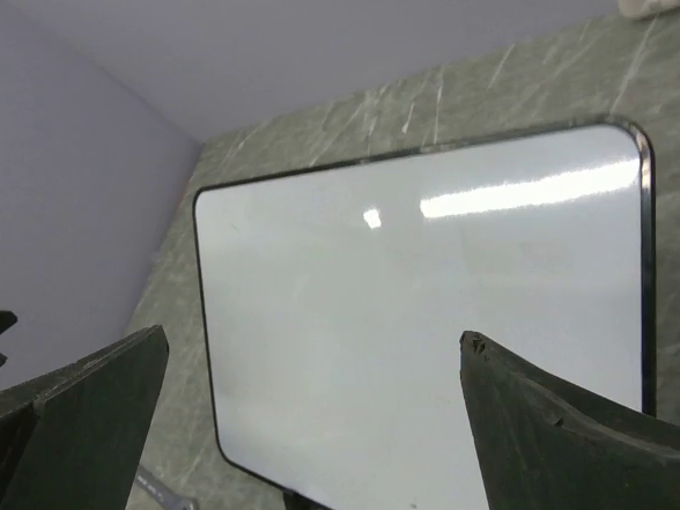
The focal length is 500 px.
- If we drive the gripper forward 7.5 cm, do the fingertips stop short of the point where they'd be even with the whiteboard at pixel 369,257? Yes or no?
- yes
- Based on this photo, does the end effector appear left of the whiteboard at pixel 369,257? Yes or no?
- yes
